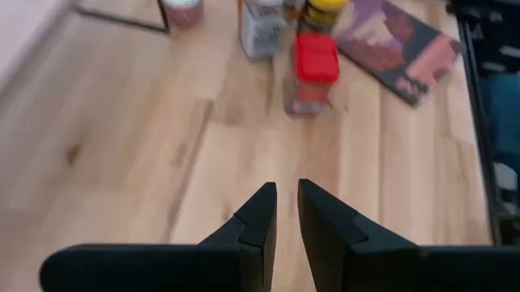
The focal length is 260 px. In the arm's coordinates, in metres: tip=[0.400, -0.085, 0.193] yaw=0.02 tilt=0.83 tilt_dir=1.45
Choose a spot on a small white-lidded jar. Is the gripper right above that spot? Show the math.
Small white-lidded jar: pixel (188, 15)
Where the gripper would land: (246, 247)
Gap right in the picture ≈ -0.092 m
Gap up in the picture ≈ 0.306 m
Picture right, in the arm's axes = (cos(yaw), sin(yaw)) = (cos(0.02), sin(0.02)) = (1.000, 0.020)
Picture up, in the arm's axes = (-sin(yaw), cos(yaw)) = (-0.020, 1.000)
Move = gap right × picture right + gap up × picture up = -0.092 × (1.000, 0.020) + 0.306 × (-0.020, 1.000) = (-0.098, 0.304) m
New position = tip + move = (0.400, -0.085) + (-0.098, 0.304) = (0.302, 0.219) m
Distance to move = √((-0.098)² + 0.304²) = 0.319 m
Lined up (within 0.02 m)? 0.319 ≥ 0.02, so no
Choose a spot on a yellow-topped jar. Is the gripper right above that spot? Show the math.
Yellow-topped jar: pixel (326, 13)
Where the gripper would land: (246, 247)
Gap right in the picture ≈ 0.078 m
Gap up in the picture ≈ 0.242 m
Picture right, in the arm's axes = (cos(yaw), sin(yaw)) = (cos(0.02), sin(0.02)) = (1.000, 0.020)
Picture up, in the arm's axes = (-sin(yaw), cos(yaw)) = (-0.020, 1.000)
Move = gap right × picture right + gap up × picture up = 0.078 × (1.000, 0.020) + 0.242 × (-0.020, 1.000) = (0.073, 0.244) m
New position = tip + move = (0.400, -0.085) + (0.073, 0.244) = (0.473, 0.159) m
Distance to move = √(0.073² + 0.244²) = 0.255 m
Lined up (within 0.02 m)? 0.255 ≥ 0.02, so no
